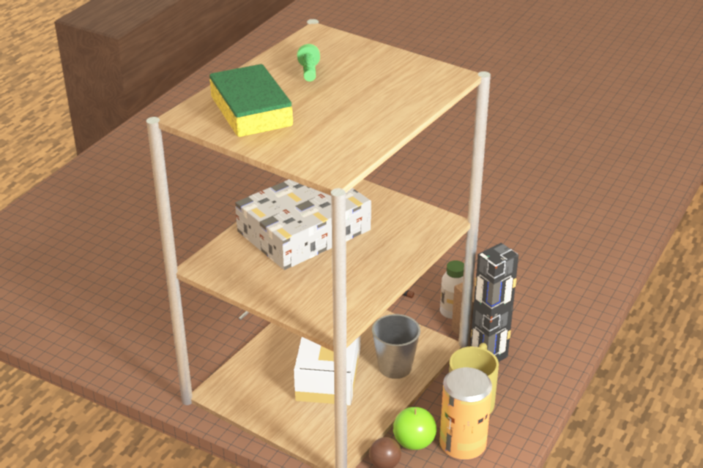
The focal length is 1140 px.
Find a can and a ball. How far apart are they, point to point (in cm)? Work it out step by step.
Can: pixel (465, 413), depth ≈ 153.7 cm
Ball: pixel (384, 453), depth ≈ 155.4 cm
Difference in the image plane ≈ 12.2 cm
Depth difference = 155.4 − 153.7 = 1.7 cm
Total distance = √(difference in the image plane² + depth difference²) = √(12.2² + 1.7²) = 12.3 cm
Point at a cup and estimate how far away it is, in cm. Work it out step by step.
Pixel: (395, 344)
Edges: (396, 314), (396, 378)
Span in pixels = 378 − 314 = 64 px
Actual span ≈ 9.6 cm
Distance = focal length × actual span ÷ span in pixels = 1140 × 9.6 ÷ 64 = 171.0 cm
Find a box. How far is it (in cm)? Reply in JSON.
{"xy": [296, 221], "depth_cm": 155.0}
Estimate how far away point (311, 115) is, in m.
1.412
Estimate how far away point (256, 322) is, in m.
1.835
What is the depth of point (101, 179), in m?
2.171
